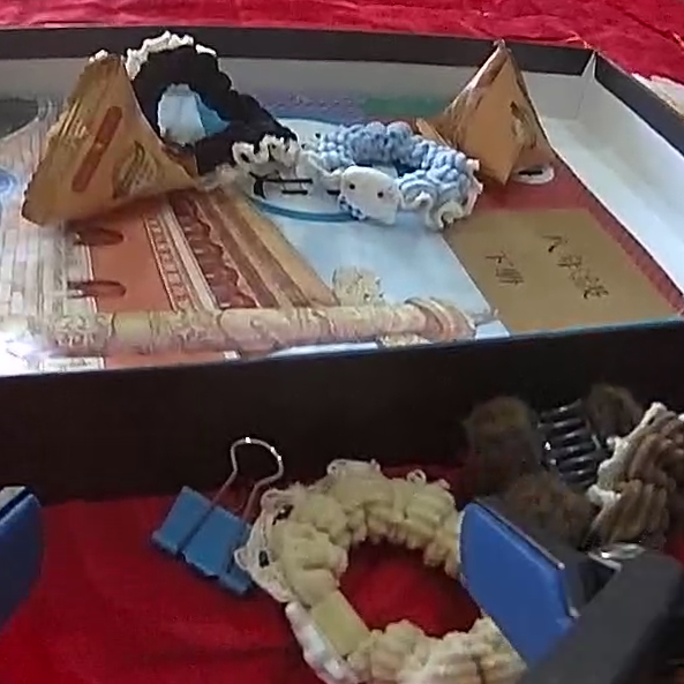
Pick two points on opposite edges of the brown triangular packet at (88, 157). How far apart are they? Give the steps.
Real span ≈ 4.9 cm
Edges: (23, 199), (147, 120)
Span in pixels = √((147 - 23)² + (199 - 120)²) = 147 px
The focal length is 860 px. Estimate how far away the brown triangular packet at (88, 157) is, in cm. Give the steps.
Depth = focal length × real span / span in pixels = 860 × 4.9 / 147 = 28.7 cm
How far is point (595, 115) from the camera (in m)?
0.406
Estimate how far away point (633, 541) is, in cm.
17.3
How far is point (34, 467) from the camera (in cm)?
19.0
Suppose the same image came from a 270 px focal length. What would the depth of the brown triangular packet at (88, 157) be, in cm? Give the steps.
Depth = focal length × real span / span in pixels = 270 × 4.9 / 147 = 9.0 cm
